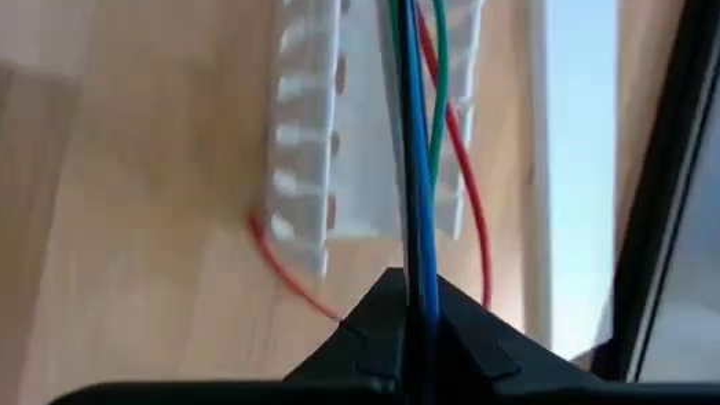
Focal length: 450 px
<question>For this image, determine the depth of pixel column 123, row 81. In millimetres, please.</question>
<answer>That's 132 mm.</answer>
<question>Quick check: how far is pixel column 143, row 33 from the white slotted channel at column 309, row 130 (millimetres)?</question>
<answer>Close to 58 mm.</answer>
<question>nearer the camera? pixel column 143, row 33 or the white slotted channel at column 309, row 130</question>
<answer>The closer one is pixel column 143, row 33.</answer>
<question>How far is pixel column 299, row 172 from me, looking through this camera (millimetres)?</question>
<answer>159 mm, roughly.</answer>
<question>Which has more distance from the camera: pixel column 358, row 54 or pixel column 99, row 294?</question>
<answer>Pixel column 358, row 54 is deeper.</answer>
